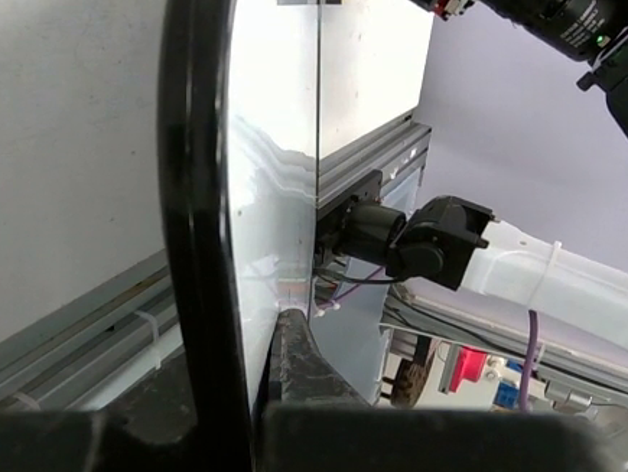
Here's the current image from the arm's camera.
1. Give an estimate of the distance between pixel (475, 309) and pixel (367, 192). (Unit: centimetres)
35.4 centimetres.
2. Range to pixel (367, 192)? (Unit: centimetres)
66.7 centimetres.
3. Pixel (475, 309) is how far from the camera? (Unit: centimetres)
91.1 centimetres.
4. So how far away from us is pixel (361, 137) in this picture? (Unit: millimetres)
621 millimetres.
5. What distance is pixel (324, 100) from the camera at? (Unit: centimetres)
50.5 centimetres.
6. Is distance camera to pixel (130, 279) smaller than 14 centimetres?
No.
